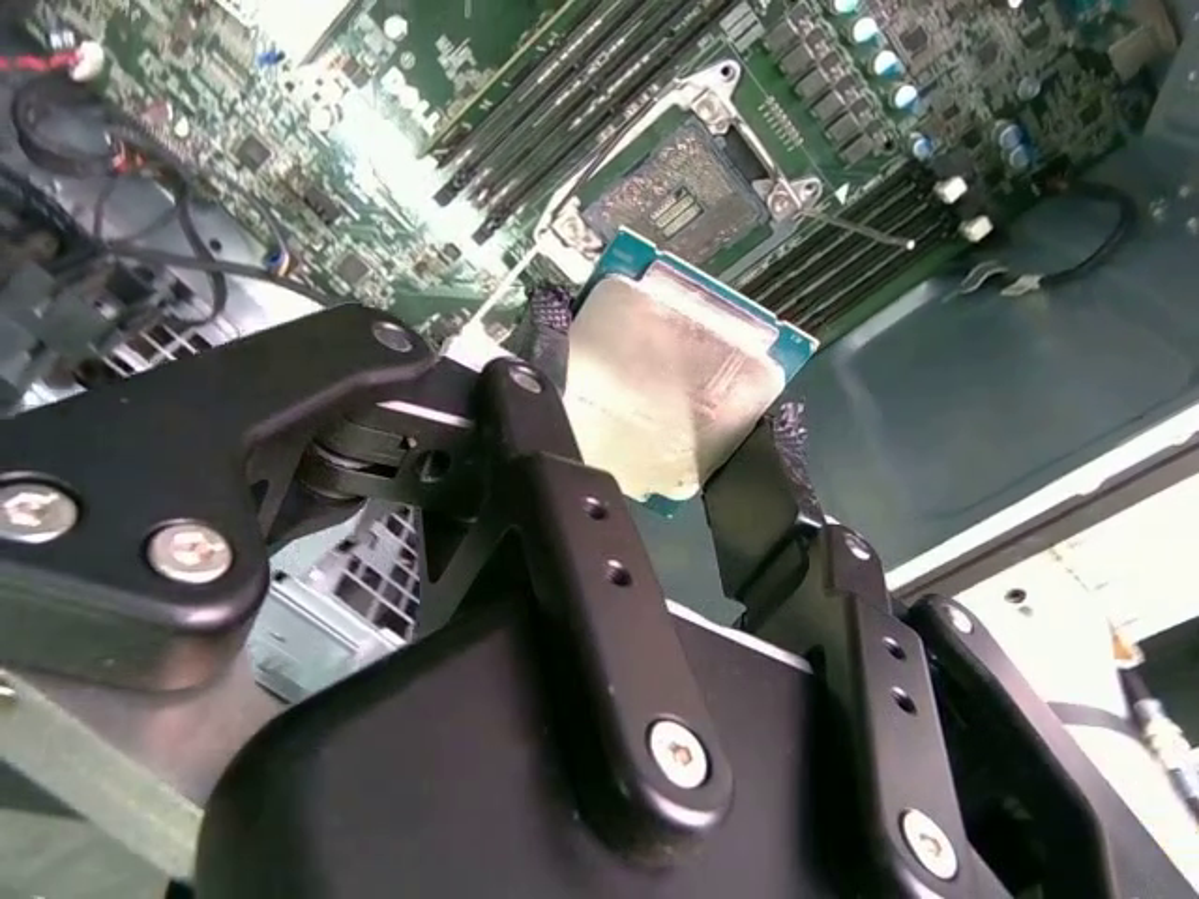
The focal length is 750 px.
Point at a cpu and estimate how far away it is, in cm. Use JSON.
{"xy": [684, 354], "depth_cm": 14.1}
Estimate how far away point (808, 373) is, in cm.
33.2
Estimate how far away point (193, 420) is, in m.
0.074
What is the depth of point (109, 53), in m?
0.282
